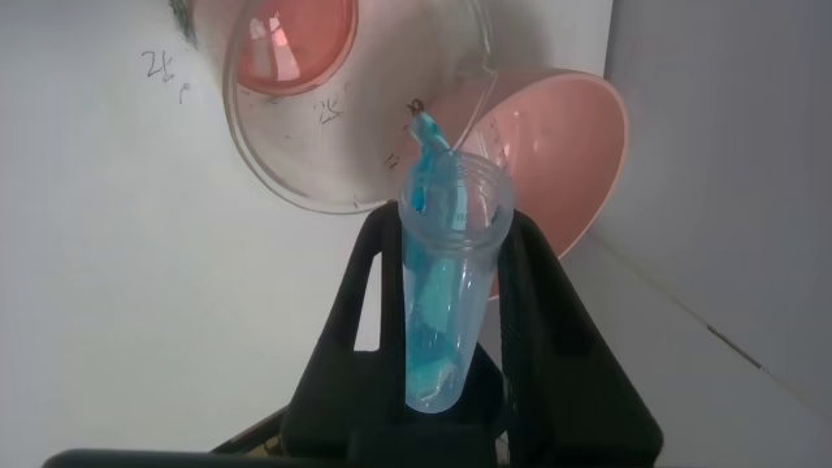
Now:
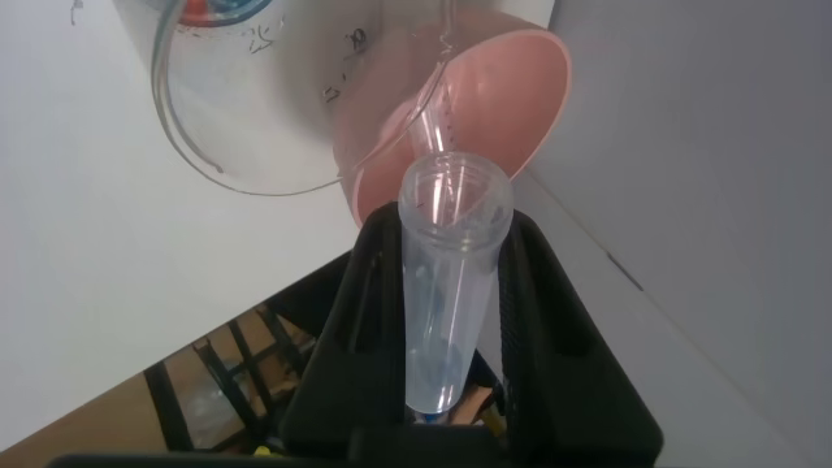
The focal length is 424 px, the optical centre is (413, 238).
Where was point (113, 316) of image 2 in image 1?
[185, 383]
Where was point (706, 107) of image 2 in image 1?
[789, 143]
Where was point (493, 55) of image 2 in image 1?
[546, 115]
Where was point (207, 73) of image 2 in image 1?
[283, 140]
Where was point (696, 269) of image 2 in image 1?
[822, 336]
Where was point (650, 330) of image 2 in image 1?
[778, 422]
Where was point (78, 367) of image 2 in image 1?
[148, 438]
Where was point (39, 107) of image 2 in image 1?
[146, 169]
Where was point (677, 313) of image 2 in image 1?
[811, 397]
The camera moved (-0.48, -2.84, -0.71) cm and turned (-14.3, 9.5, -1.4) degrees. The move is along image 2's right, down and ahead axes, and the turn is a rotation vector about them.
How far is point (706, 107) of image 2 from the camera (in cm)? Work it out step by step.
In image 1: (789, 143)
Lens distortion: small
Without the rotation = (789, 143) rotated by (14.3, -9.5, 1.4) degrees = (706, 51)
Disparity in y = 51 - 107 = -56 px
Pixels from centre = 51 - 238 = -187 px
Depth = (focal length * move down - pixels from centre * move ahead) / disparity = (424 * (-2.84) - (-187) * (-0.71)) / (-56) = (-1204.16 - 132.77) / (-56) = -1336.93 / (-56) = 23.9 cm
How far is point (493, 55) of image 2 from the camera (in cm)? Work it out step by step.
In image 1: (546, 115)
Lens distortion: small
Without the rotation = (546, 115) rotated by (14.3, -9.5, 1.4) degrees = (486, -1)
Disparity in y = -1 - 55 = -56 px
Pixels from centre = -1 - 238 = -239 px
Depth = (focal length * move down - pixels from centre * move ahead) / disparity = (424 * (-2.84) - (-239) * (-0.71)) / (-56) = (-1204.16 - 169.69) / (-56) = -1373.85 / (-56) = 24.5 cm
